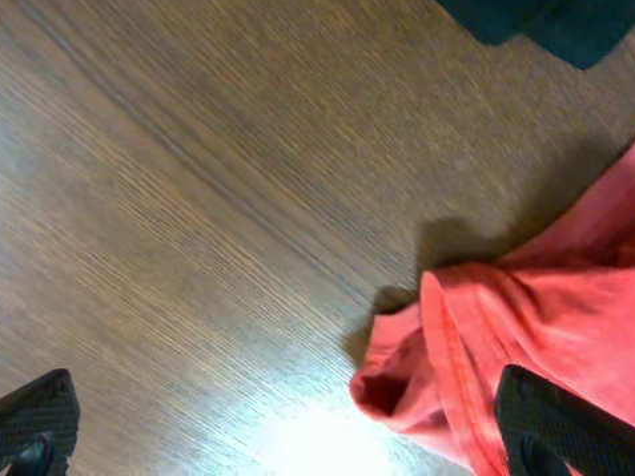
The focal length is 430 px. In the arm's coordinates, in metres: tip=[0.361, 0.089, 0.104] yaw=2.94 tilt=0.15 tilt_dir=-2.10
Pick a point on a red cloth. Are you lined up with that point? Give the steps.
Red cloth: at (586, 309)
Spot straight below the gripper: (277, 233)
Error right in the image ~ 0.138 m
Error up in the image ~ -0.026 m
Image right, in the arm's axes = (cos(yaw), sin(yaw)) = (cos(2.94), sin(2.94)) = (-0.980, 0.200)
Image up, in the arm's axes = (-sin(yaw), cos(yaw)) = (-0.200, -0.980)
Move = error right * image right + error up * image up = 0.138 * (-0.980, 0.200) + (-0.026) * (-0.200, -0.980) = (-0.130, 0.053) m
New position = tip + move = (0.361, 0.089) + (-0.130, 0.053) = (0.231, 0.142) m
Length of the move = sqrt((-0.130)**2 + 0.053**2) = 0.140 m
Lined up (within 0.02 m)? 0.140 >= 0.02, so no
